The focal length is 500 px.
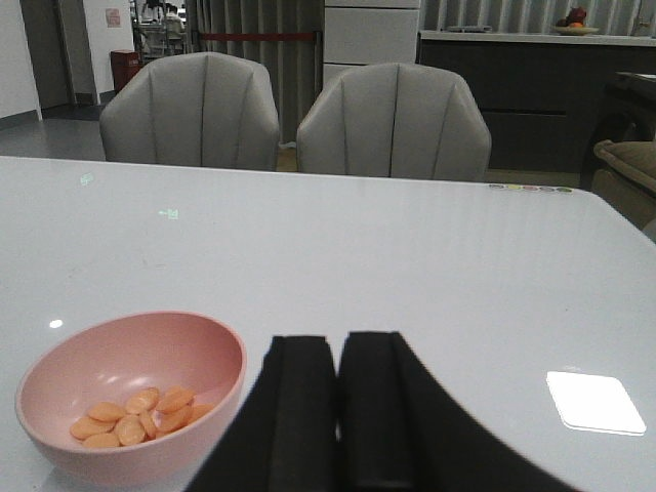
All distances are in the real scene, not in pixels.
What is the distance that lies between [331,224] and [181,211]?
22.1cm

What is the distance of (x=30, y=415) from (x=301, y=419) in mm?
289

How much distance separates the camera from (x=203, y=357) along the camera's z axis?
38.2cm

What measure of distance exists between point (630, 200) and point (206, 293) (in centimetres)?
132.9

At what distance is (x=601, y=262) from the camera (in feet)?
2.010

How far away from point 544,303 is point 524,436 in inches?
7.85

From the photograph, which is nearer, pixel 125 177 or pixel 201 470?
pixel 201 470

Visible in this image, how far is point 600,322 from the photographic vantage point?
492mm

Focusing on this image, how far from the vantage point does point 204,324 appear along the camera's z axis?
38.0 centimetres

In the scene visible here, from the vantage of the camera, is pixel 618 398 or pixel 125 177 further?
pixel 125 177

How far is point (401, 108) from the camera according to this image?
4.343 feet

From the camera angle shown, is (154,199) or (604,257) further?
(154,199)

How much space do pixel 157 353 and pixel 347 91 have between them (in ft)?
3.471

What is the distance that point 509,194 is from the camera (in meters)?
0.839

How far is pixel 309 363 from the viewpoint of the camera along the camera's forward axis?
10.1 centimetres

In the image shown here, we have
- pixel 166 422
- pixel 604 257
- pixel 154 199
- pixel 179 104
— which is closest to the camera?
pixel 166 422

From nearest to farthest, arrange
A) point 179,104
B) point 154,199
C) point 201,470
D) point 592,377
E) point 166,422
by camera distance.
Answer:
point 201,470 < point 166,422 < point 592,377 < point 154,199 < point 179,104

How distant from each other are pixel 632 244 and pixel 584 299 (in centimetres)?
19.7

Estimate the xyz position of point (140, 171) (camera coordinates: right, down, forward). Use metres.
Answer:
(-0.331, -0.112, 0.913)

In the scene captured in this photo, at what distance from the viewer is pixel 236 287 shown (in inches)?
21.02

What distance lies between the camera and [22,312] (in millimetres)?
482

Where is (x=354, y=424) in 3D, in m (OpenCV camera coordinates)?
(0.005, 0.033, 0.088)

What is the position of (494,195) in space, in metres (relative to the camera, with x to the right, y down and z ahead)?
(0.280, -0.064, 0.837)
